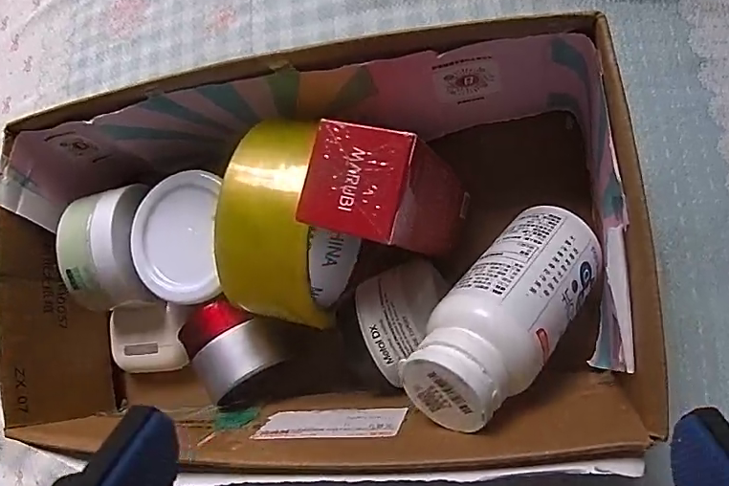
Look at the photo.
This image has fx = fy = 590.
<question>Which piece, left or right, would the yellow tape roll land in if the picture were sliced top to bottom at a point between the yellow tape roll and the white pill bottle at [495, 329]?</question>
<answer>Left</answer>
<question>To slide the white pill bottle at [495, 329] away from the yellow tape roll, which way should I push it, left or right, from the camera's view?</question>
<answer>Right</answer>
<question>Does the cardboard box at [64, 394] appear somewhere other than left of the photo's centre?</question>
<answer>No</answer>
